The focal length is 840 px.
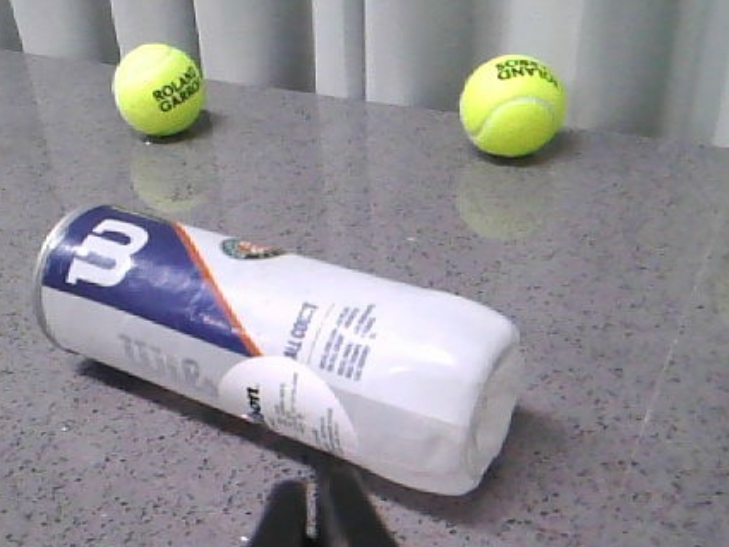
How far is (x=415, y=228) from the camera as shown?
520 mm

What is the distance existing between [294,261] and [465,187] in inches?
10.00

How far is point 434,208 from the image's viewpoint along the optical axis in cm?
54.2

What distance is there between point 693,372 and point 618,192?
18.4 centimetres

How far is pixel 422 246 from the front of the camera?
1.646 ft

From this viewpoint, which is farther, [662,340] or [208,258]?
[662,340]

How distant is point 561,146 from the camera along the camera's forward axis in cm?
61.7

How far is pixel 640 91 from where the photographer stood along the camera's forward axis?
641 mm

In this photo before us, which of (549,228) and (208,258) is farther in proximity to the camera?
(549,228)

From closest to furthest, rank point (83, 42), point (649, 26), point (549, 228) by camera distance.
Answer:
point (549, 228) → point (649, 26) → point (83, 42)

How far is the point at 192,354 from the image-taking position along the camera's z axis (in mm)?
330

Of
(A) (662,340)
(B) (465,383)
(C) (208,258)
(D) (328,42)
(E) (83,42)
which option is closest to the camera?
(B) (465,383)

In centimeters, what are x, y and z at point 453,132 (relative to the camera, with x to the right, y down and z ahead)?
(6.6, -10.5, 64.7)

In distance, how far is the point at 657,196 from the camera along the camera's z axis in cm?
54.8

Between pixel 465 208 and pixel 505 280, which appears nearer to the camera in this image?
pixel 505 280

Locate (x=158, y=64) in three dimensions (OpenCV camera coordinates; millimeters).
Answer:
(-151, -153, 616)

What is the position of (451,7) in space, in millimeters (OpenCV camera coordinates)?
(65, -201, 658)

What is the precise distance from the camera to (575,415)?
374 millimetres

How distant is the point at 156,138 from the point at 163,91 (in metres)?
0.047

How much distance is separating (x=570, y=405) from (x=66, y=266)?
0.228 metres

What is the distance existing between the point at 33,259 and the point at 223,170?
15.7 cm

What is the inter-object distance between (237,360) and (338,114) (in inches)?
15.76

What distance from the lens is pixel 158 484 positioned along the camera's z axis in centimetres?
33.8
